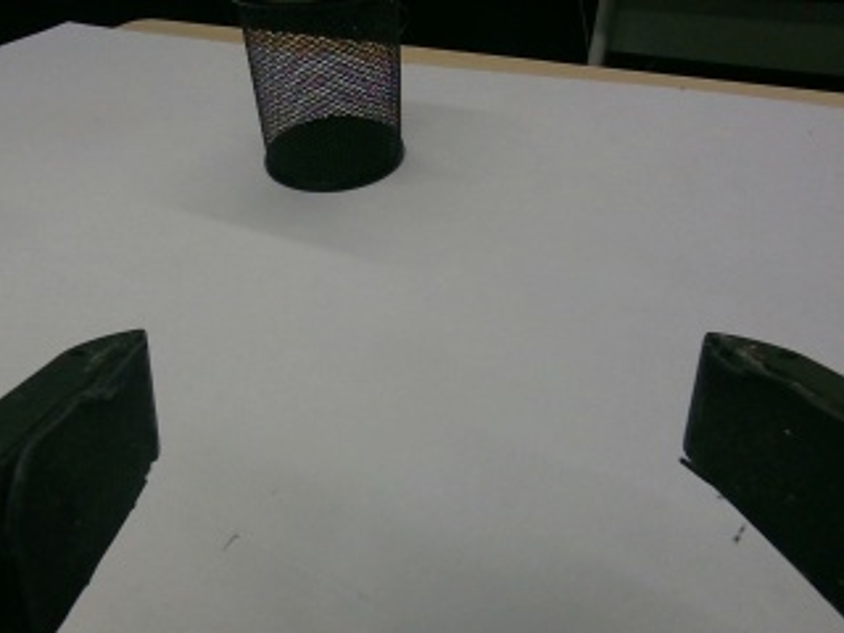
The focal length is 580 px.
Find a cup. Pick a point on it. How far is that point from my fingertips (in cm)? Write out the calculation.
Where the fingertips would meet: at (413, 348), depth: about 11.2 cm
Cup: at (320, 43), depth: about 26.3 cm
Forward = object depth - fingertip depth = 26.3 - 11.2 = 15.1 cm
Right of the fingertips: about -3.1 cm
Down from the fingertips: about -13.1 cm
Straight-line distance = sqrt(forward^2 + right^2 + down^2) = sqrt(15.1^2 + (-3.1)^2 + (-13.1)^2) = 20.2 cm
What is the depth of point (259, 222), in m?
0.296
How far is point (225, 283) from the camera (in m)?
0.261
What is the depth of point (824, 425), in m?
0.067
